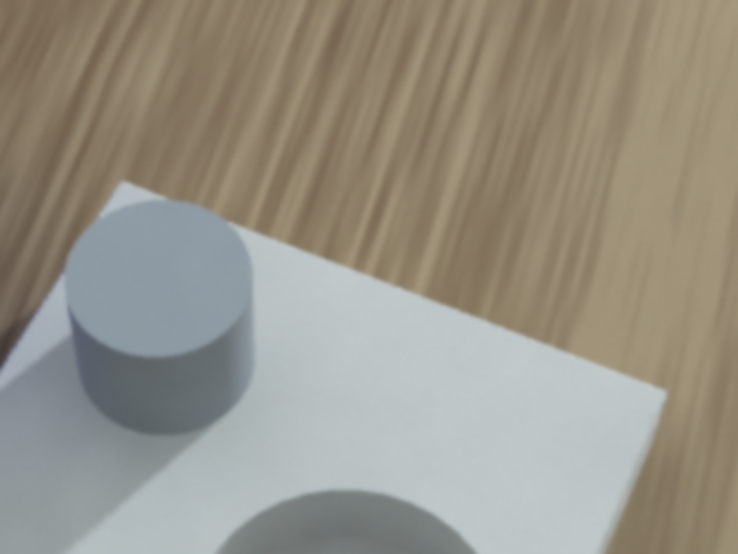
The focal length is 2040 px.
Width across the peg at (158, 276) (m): 0.026
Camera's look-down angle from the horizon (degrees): 56
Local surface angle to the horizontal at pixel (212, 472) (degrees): 0
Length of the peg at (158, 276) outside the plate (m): 0.022
